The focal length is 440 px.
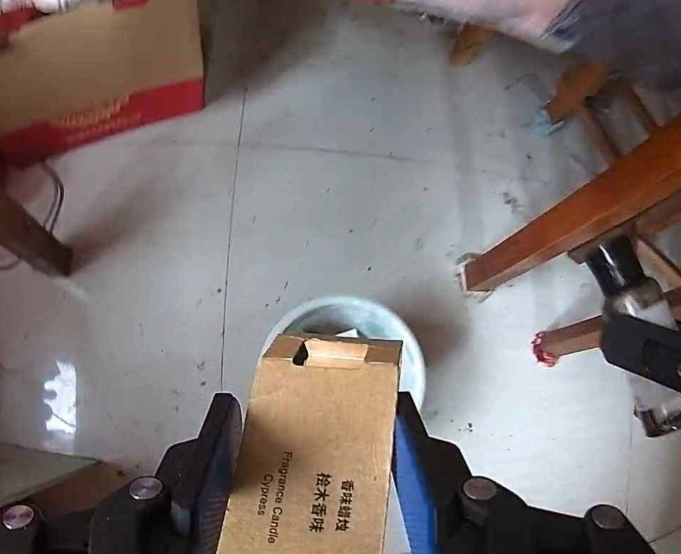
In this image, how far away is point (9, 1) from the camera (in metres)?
0.117

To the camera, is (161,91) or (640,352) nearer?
(640,352)

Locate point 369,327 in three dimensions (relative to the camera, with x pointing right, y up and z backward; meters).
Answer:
(0.034, -0.059, -0.519)

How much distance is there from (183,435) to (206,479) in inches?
21.49

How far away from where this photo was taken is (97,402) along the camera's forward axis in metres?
0.543

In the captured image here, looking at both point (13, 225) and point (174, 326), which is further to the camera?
point (174, 326)

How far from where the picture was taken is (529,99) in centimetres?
87.7

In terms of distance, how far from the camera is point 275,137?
71.6 centimetres

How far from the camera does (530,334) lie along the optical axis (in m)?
0.707

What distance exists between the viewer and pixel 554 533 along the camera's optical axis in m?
0.065

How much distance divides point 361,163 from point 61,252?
506mm

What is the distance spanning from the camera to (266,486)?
0.313ft

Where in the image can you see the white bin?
(410, 347)

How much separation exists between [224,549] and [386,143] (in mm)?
740

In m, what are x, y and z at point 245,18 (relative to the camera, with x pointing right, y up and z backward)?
(-0.190, 0.546, -0.792)

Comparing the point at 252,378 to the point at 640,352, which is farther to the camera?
the point at 252,378

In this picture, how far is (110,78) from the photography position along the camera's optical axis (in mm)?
525

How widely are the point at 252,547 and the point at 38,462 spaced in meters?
0.533

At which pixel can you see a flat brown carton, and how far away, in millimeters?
(310, 479), 97 millimeters
